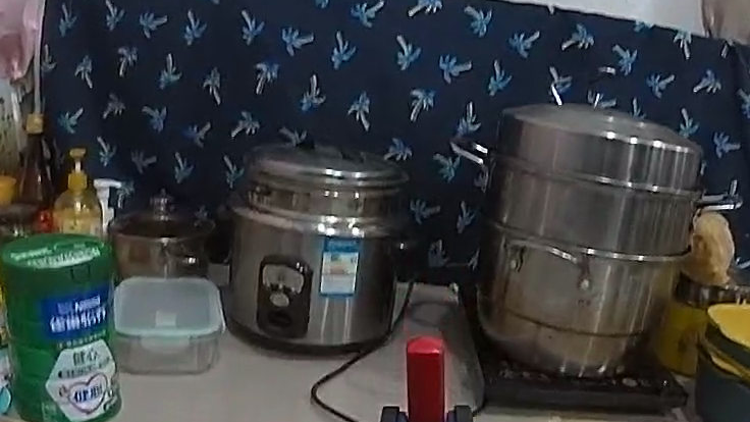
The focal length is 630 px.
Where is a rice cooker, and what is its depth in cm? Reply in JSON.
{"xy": [313, 250], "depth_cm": 78.0}
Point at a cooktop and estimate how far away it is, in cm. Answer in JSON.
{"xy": [586, 387], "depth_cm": 76.3}
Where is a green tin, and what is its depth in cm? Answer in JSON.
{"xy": [62, 332], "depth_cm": 53.5}
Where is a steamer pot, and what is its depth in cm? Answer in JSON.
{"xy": [586, 250], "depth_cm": 71.1}
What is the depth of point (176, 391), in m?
0.69
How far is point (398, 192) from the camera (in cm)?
86.0
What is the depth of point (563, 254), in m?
0.72
